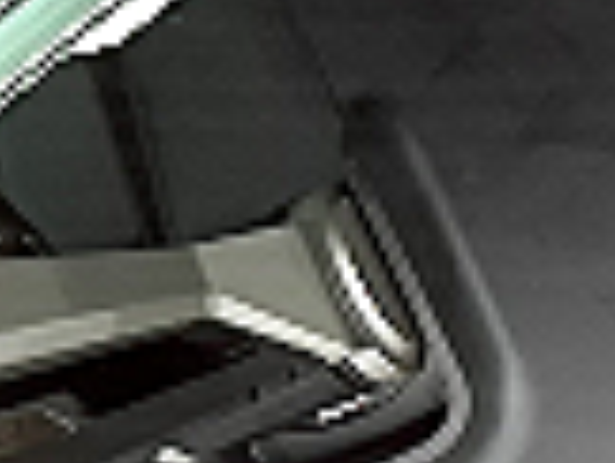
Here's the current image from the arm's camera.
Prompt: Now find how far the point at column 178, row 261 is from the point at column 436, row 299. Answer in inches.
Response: 7.5 inches

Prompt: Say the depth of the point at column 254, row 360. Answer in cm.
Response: 31.8 centimeters

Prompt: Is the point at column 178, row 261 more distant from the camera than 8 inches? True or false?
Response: true

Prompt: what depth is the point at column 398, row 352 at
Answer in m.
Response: 0.377 meters

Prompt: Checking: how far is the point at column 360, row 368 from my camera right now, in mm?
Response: 360 millimeters

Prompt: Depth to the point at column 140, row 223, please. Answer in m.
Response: 0.548 meters

